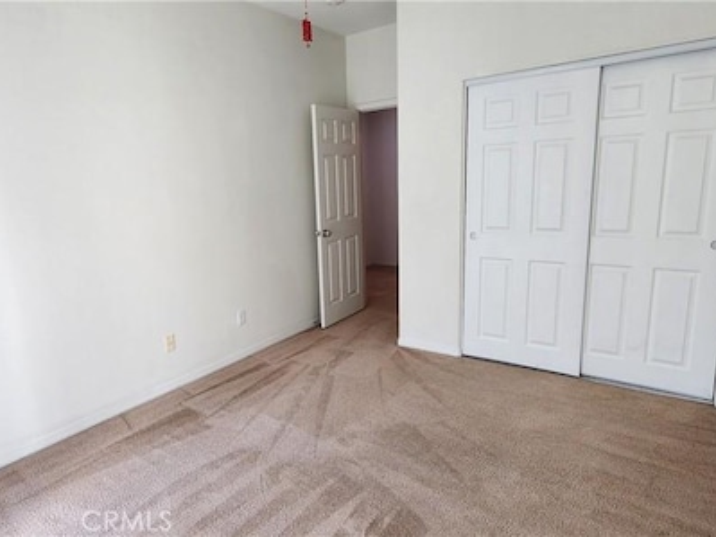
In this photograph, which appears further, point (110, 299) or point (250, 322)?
point (250, 322)

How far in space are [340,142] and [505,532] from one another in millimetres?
3229

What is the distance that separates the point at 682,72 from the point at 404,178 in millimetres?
1592

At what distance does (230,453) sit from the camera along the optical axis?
2.35 m

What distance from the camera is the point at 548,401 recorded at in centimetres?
296

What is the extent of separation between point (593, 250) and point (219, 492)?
2.47m

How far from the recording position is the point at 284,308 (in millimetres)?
3978

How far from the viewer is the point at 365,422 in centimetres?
267

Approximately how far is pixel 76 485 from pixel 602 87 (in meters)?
3.38

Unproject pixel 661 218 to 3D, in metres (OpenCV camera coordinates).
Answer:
(1.62, -0.27, 2.93)

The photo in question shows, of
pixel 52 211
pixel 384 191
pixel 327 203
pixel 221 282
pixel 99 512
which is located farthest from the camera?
pixel 384 191

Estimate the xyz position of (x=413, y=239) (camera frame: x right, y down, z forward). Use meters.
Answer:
(0.38, -0.21, 3.63)

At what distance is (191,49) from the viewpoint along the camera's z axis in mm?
2977

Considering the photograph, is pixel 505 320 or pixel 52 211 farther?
pixel 505 320

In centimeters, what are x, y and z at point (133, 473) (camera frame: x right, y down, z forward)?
(-104, 94, 217)

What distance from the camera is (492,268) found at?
11.3 ft

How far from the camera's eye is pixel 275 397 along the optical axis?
2951 millimetres

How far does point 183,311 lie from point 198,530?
155cm

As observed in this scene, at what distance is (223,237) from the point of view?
11.0 ft

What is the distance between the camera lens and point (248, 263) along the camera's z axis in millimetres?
3583

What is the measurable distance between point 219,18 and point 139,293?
187 centimetres

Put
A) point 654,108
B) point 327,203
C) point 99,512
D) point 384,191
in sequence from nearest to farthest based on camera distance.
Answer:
point 99,512 < point 654,108 < point 327,203 < point 384,191

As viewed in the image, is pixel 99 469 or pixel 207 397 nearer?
pixel 99 469
